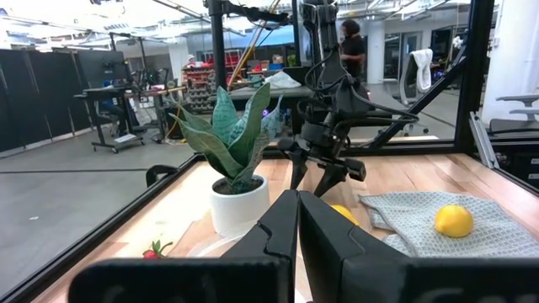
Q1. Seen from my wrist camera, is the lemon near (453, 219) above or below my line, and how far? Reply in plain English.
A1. To bring the jaws onto the lemon near (453, 219) vertically in the wrist view, the gripper should travel 145 mm down.

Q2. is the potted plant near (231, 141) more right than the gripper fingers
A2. No.

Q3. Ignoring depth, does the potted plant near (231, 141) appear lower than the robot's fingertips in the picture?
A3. No.

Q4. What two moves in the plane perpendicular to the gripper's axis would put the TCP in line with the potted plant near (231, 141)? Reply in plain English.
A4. The alignment correction needed for the potted plant near (231, 141) in the gripper's frame is 71 mm left and 65 mm down.

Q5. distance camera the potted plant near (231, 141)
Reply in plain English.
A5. Along the camera's viewing axis, the potted plant near (231, 141) is 405 mm out.

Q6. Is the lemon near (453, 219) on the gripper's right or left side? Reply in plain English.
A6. To bring the tool in line with the lemon near (453, 219), nudge it right.

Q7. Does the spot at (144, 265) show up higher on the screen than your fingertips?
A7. No.

